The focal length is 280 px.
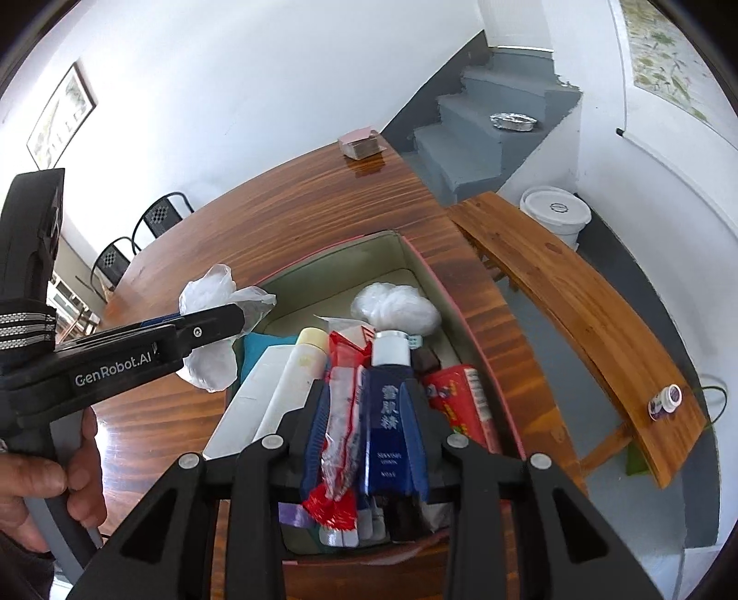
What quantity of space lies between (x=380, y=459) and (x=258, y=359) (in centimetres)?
13.6

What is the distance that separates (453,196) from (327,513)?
1228mm

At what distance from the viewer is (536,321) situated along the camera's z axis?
83.4 centimetres

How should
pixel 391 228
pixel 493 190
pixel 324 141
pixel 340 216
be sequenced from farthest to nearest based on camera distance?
pixel 324 141
pixel 493 190
pixel 340 216
pixel 391 228

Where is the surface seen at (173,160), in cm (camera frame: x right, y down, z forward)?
(-142.9, -116.7, 154.1)

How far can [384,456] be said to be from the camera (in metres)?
0.124

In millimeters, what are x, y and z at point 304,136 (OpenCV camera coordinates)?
(-398, -1204, 1606)

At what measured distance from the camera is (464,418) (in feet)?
0.465

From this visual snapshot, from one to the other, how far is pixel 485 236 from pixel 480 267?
1.772 feet

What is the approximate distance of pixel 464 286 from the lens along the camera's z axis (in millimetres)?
262

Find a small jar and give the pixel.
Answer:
(664,399)

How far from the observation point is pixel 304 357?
0.578ft

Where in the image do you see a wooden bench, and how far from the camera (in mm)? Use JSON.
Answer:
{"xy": [577, 314], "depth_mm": 503}

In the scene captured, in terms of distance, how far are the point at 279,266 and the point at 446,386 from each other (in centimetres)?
30.0

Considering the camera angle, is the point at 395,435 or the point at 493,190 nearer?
the point at 395,435

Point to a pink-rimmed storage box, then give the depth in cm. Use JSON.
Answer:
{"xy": [332, 249], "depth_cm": 27.0}

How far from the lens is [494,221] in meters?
0.752

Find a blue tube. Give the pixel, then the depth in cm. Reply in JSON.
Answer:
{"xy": [388, 416], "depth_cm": 13.3}

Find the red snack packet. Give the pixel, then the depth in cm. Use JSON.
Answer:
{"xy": [342, 416], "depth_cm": 14.3}

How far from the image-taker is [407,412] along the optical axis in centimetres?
10.0

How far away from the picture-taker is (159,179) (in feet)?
5.312
